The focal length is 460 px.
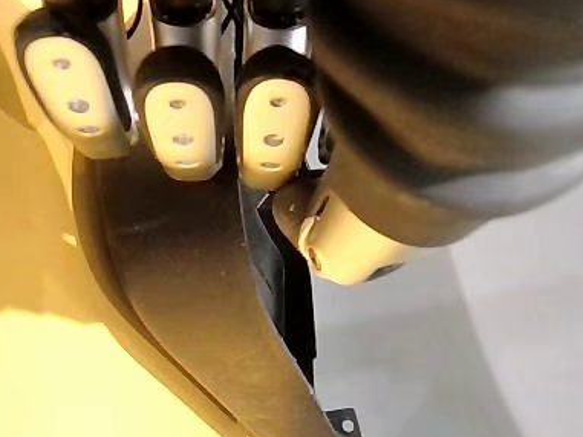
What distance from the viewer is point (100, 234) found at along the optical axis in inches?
5.71

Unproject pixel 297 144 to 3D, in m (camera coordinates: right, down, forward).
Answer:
(0.001, -0.017, 0.103)

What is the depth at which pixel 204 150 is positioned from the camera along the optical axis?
10.8 centimetres

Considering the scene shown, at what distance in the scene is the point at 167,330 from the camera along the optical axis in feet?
0.485

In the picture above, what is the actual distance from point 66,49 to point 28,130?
0.055 meters

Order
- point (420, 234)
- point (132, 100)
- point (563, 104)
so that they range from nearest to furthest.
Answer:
point (563, 104) < point (420, 234) < point (132, 100)

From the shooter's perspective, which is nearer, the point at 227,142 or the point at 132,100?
the point at 132,100

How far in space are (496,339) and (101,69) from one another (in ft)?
2.505

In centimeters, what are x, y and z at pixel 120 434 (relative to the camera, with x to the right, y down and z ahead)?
(-5.1, 6.4, 13.3)

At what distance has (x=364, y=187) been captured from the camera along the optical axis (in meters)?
0.069

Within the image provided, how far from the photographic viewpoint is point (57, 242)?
0.121 meters

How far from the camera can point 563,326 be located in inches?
28.49

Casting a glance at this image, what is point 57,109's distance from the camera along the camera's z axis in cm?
8.7

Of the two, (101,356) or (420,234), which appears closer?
(420,234)

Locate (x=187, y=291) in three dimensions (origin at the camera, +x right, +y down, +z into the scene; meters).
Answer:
(-0.033, 0.022, 0.139)

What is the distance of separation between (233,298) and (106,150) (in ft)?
0.208

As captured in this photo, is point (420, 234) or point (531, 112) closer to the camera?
point (531, 112)

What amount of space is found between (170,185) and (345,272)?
2.20 inches

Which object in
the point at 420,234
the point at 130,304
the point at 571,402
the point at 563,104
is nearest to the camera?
the point at 563,104

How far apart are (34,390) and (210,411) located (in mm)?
122

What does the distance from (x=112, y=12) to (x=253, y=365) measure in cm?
13.4

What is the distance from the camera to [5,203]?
103mm

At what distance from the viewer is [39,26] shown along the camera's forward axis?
0.071m
